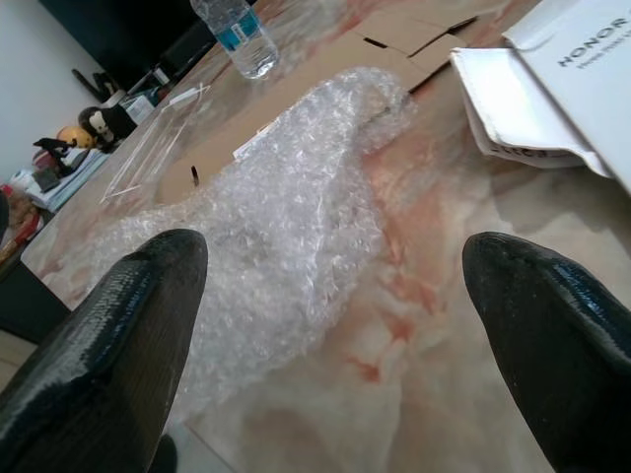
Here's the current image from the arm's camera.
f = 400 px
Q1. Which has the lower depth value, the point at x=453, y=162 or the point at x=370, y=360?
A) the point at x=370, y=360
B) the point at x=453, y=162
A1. A

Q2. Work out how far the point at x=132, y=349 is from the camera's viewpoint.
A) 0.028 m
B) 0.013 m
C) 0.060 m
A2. C

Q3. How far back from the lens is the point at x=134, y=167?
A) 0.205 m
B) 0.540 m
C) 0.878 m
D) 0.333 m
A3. B

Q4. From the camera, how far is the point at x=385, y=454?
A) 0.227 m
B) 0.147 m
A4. B

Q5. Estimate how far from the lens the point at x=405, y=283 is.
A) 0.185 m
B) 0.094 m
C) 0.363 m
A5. A

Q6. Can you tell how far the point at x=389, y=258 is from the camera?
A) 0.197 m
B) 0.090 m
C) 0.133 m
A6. A

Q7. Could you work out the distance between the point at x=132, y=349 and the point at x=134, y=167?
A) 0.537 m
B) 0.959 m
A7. A

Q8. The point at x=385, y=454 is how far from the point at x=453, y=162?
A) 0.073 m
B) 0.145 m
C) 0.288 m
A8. B

